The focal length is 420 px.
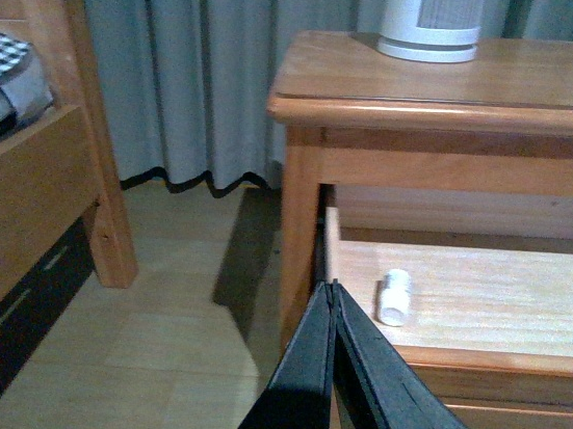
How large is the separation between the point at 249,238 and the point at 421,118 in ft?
2.435

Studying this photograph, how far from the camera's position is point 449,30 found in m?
0.492

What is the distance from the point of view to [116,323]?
783 mm

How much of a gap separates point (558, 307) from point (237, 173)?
0.879m

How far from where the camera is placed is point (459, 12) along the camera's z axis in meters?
0.482

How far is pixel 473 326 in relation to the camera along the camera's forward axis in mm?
394

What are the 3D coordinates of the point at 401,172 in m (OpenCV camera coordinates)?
(0.110, -0.039, 0.393)

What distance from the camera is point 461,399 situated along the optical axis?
12.60 inches

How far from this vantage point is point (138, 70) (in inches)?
40.62

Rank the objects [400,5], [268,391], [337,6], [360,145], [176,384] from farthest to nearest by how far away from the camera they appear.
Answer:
1. [337,6]
2. [176,384]
3. [400,5]
4. [360,145]
5. [268,391]

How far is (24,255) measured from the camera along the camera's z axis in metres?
0.547

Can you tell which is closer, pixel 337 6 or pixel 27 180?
pixel 27 180

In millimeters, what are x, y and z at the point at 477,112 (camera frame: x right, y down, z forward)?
(165, -88, 354)

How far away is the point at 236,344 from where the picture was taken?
2.456ft

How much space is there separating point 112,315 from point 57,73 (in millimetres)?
446

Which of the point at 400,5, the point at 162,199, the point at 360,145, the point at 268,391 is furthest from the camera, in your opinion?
the point at 162,199

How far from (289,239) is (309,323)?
349 millimetres

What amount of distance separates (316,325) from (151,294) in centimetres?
83.4

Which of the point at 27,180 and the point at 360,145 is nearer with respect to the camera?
the point at 360,145

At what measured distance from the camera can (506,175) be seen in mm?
388

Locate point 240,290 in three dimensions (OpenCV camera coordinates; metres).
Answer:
(-0.096, 0.160, 0.875)

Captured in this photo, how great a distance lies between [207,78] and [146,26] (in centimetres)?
18.2

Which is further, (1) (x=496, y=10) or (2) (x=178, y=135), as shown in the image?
(2) (x=178, y=135)
